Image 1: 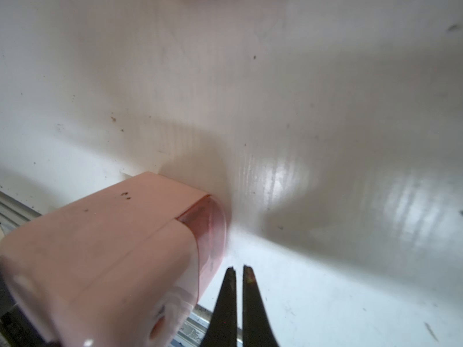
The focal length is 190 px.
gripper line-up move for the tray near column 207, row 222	left: 2 centimetres and up: 2 centimetres
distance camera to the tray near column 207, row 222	10 centimetres
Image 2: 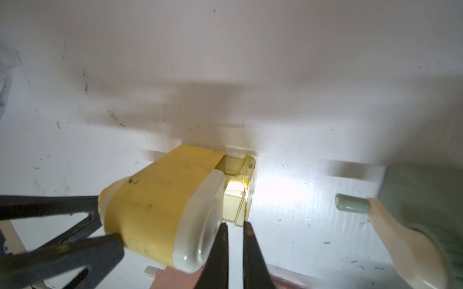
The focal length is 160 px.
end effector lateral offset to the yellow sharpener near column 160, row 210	left: 4 centimetres
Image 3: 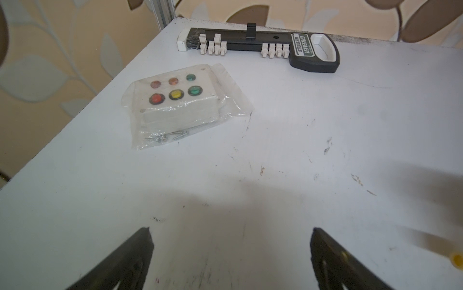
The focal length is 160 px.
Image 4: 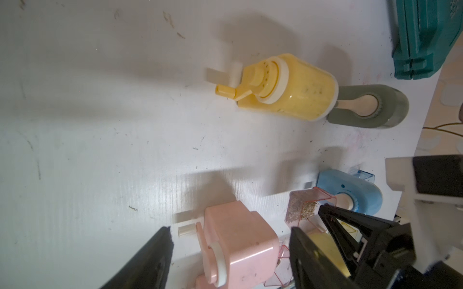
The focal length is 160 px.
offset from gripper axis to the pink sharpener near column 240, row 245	right: 1 centimetre and down: 6 centimetres
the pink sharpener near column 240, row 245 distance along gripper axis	4 centimetres
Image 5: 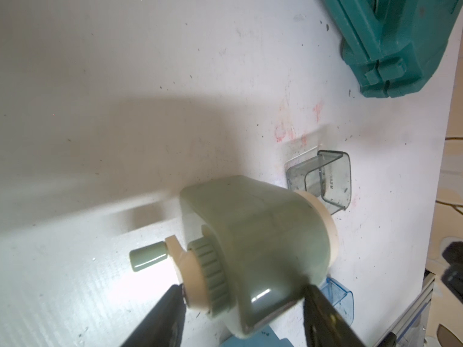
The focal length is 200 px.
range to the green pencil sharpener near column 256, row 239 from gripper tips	3 centimetres
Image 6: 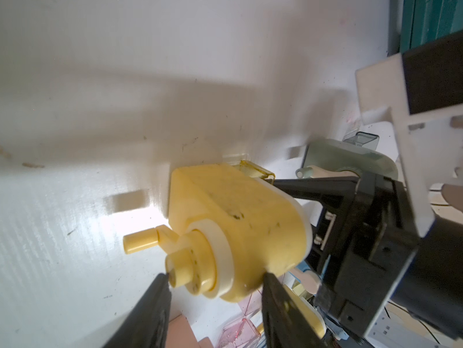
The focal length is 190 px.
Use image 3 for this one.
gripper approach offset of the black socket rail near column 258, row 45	26 centimetres
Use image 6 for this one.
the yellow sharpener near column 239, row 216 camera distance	10 centimetres
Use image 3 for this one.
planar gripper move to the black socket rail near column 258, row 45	right: 5 centimetres and up: 10 centimetres
